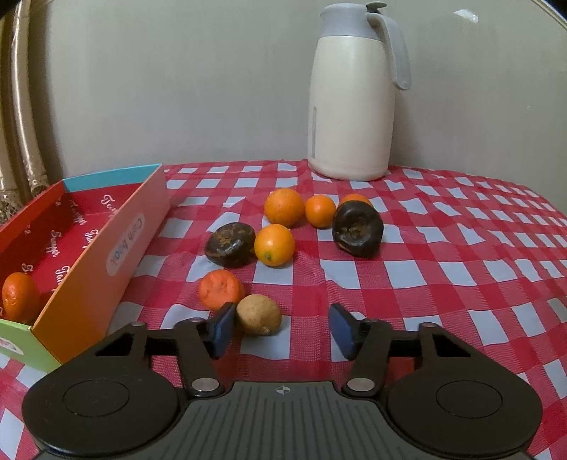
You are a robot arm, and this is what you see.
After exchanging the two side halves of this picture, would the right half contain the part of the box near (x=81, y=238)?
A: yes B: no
A
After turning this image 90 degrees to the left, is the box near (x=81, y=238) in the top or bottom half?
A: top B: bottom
B
